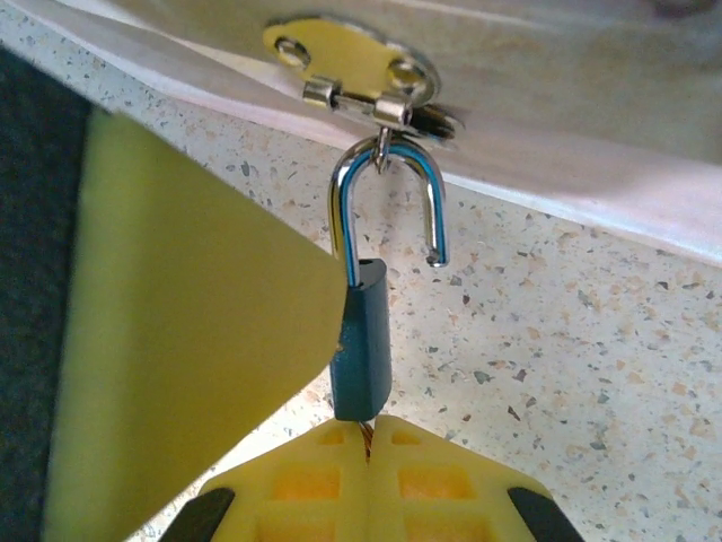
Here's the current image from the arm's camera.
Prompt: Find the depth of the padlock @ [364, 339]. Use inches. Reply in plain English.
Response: The camera is 3.2 inches from the padlock @ [364, 339].

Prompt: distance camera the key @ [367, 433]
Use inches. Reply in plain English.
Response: Somewhere near 3.2 inches.

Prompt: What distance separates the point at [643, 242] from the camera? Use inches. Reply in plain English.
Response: 4.2 inches, roughly.

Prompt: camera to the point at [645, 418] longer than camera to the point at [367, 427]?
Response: Yes.

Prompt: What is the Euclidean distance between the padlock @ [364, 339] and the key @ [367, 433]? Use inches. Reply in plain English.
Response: Approximately 0.7 inches.

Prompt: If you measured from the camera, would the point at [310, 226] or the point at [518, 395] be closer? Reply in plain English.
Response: The point at [518, 395] is in front.

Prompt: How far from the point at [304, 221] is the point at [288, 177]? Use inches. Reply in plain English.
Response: 0.6 inches or so.

